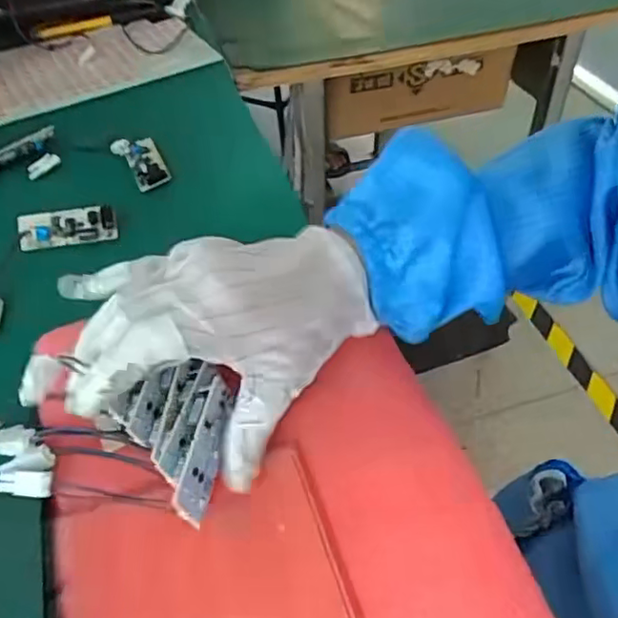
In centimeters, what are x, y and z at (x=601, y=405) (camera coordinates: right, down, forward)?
(55.7, 18.4, 117.7)

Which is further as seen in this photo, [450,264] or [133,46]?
[133,46]

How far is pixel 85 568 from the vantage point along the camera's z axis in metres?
0.265

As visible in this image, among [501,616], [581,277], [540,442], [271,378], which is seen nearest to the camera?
[501,616]

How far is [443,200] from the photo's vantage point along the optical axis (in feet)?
1.087

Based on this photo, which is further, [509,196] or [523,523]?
[523,523]

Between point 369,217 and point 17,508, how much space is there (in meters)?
0.217

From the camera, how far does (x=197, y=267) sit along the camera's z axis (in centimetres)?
28.7

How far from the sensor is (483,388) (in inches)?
46.76

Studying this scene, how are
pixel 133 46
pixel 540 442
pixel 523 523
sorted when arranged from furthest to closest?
1. pixel 540 442
2. pixel 133 46
3. pixel 523 523

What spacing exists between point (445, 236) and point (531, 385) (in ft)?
3.149

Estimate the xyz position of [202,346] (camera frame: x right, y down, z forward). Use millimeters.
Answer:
(-48, 17, 278)

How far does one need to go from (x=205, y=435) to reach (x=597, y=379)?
110.2cm

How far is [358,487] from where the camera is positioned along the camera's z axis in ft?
0.940

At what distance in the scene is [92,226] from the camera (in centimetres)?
43.4

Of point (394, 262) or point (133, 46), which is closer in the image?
point (394, 262)

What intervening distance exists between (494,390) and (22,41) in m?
0.957

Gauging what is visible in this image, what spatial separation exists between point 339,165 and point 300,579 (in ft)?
4.183

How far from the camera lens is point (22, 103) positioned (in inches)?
22.37

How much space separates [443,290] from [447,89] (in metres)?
0.590

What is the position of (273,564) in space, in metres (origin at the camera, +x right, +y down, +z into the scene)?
(-0.015, 0.110, 0.265)

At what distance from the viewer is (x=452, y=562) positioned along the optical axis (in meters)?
0.263

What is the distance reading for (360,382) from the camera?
1.076ft
